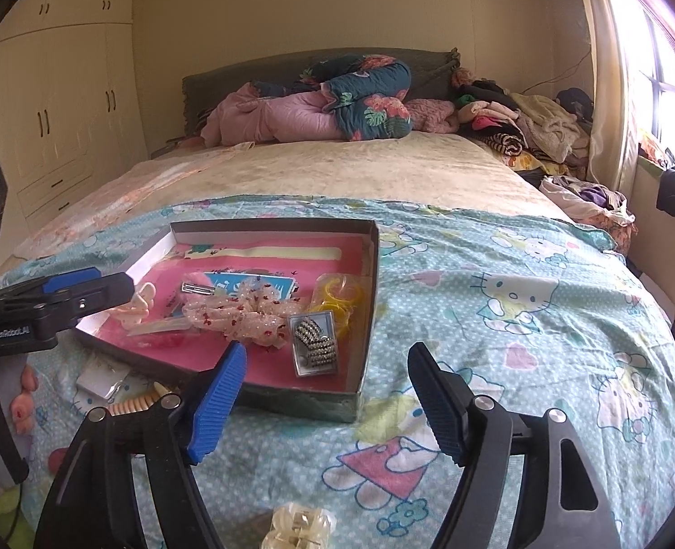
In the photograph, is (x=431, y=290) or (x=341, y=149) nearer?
(x=431, y=290)

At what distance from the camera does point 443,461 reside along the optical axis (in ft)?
0.419

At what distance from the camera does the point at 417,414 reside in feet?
0.518

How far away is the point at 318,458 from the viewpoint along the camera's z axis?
0.454ft

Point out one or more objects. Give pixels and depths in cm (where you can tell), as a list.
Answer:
- shallow cardboard box [370,296]
- spotted scrunchie [239,314]: 17.4 cm

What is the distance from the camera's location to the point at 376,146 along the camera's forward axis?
3.042 feet

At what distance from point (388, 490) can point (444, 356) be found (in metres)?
0.109

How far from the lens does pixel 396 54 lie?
4.879 feet

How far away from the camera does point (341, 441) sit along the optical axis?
0.147 metres

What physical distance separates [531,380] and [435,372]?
5.56 inches

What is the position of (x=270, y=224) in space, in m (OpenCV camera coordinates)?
(-0.086, -0.064, 0.342)

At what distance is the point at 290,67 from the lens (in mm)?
1571

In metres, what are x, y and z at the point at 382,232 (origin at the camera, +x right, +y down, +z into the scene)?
(0.061, -0.056, 0.370)

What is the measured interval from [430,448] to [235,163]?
91.6cm

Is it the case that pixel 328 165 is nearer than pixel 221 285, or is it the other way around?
pixel 221 285

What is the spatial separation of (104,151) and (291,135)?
2031mm

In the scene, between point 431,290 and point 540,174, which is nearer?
point 431,290

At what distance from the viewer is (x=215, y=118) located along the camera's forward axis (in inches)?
55.23
